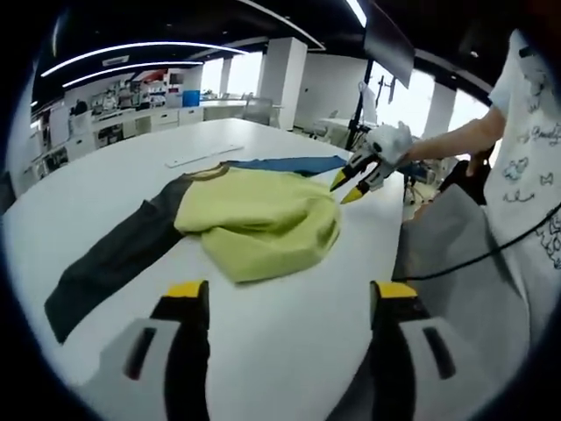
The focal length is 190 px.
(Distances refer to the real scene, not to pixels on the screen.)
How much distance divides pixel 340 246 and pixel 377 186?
0.147 metres

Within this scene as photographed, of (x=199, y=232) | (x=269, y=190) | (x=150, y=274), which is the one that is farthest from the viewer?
(x=269, y=190)

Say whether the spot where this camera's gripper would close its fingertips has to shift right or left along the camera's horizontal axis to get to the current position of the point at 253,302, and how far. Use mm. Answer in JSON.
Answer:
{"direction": "left", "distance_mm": 38}

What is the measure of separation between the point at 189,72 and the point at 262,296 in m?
8.288

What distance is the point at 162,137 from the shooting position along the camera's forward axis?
0.684 metres

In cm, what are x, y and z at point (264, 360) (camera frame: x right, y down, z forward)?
(-2.4, 15.8, 13.8)

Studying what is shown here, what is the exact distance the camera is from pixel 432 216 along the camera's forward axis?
11.48 inches

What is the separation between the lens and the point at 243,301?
195 millimetres

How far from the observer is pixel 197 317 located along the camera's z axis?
0.071m

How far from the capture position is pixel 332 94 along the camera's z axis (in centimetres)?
442.5

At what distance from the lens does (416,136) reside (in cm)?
361.6

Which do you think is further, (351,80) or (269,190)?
(351,80)

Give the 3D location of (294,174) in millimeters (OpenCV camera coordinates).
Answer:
(17, -83, 491)

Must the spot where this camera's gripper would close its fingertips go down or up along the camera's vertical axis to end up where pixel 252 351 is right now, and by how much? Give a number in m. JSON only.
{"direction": "down", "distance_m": 0.102}

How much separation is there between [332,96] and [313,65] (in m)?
1.182

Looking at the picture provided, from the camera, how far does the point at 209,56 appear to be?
492.5cm

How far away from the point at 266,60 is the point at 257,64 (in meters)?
1.138

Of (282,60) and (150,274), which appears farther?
(282,60)

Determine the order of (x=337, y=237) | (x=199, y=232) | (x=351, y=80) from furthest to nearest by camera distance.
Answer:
1. (x=351, y=80)
2. (x=337, y=237)
3. (x=199, y=232)

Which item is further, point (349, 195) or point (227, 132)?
point (227, 132)

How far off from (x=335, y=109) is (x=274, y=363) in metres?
5.451

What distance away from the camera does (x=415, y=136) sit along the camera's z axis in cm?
361.8

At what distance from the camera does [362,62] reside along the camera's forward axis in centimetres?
362.9

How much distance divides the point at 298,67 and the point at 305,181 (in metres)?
4.878

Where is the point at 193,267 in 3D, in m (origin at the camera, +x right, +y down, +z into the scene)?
(-0.129, 0.084, 0.218)

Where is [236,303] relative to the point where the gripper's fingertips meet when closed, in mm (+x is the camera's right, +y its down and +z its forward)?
(-58, 66, 65)

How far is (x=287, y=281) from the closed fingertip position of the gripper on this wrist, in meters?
0.117
